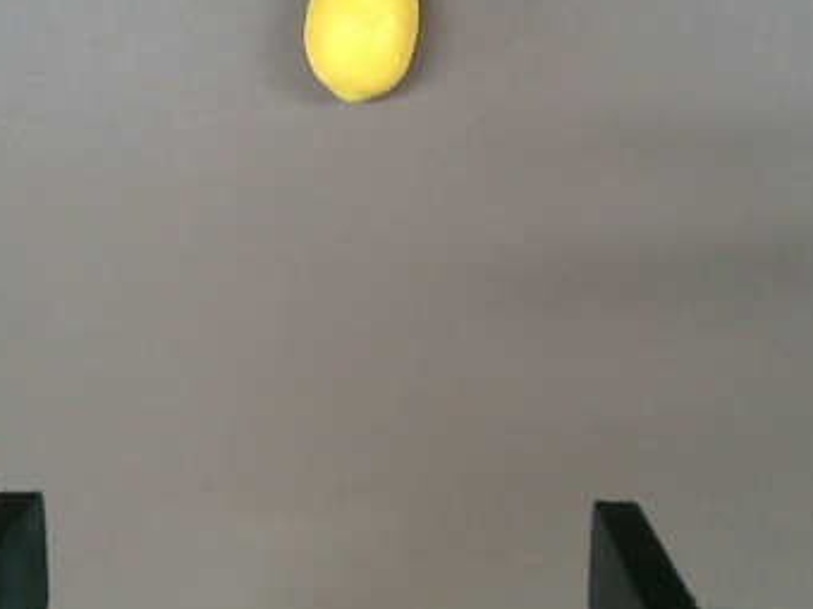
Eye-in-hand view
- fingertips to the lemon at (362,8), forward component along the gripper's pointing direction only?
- About 37 centimetres.
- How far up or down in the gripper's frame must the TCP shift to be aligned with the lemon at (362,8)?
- 14 centimetres up.
